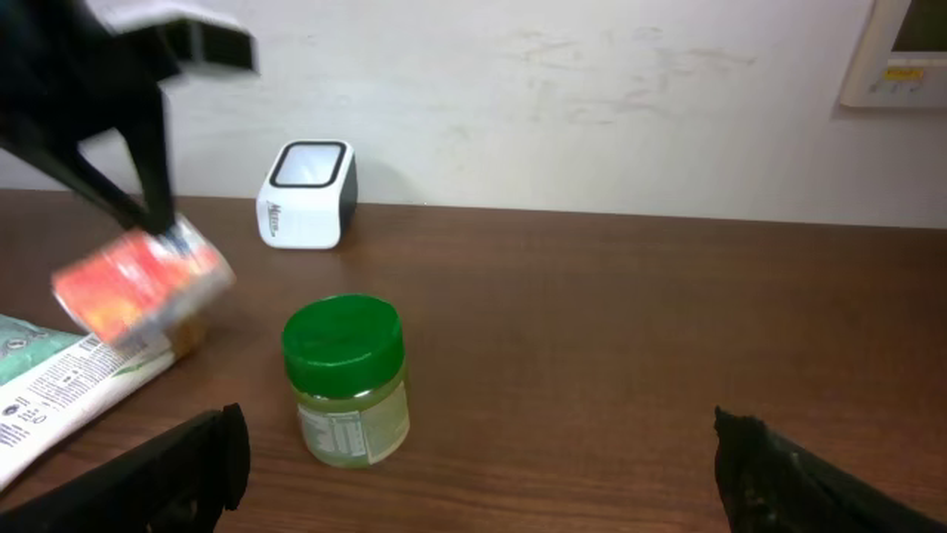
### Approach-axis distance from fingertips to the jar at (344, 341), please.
5.7 in

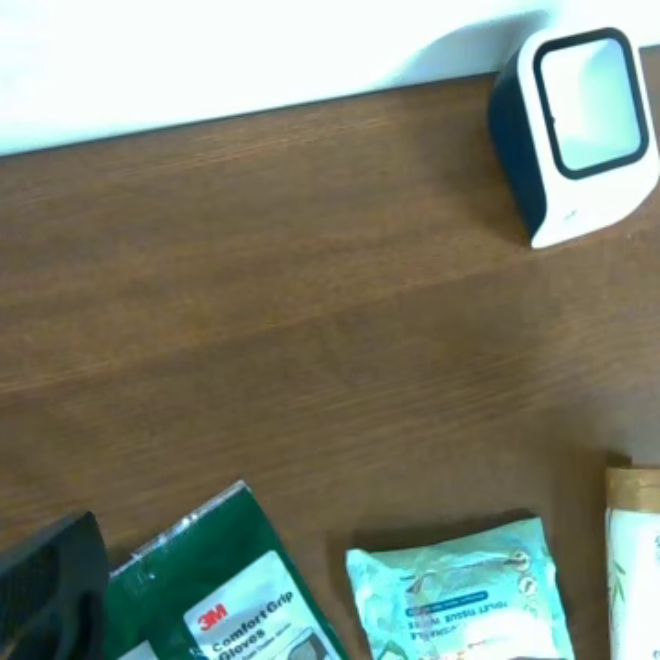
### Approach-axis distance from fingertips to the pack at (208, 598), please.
6.4 in

